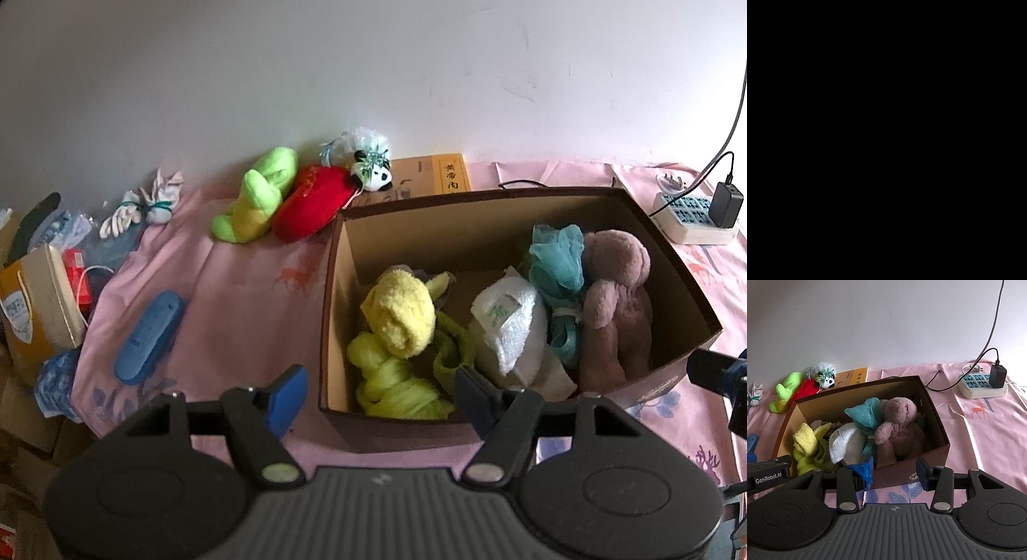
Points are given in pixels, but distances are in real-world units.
The segment joining pixel [867, 295] and pixel [836, 361] has a length of 0.290 m.
The cardboard box seen at [861, 392] has a depth from the camera of 0.377 m.
From where the picture was taken, pixel [925, 288] is about 0.392 m away.
Along the camera's viewing axis, pixel [915, 481] is 0.292 m out.
From the viewpoint of this photo, pixel [849, 369] is 0.622 m away.
Measured from the camera, pixel [842, 410] is 0.404 m away.
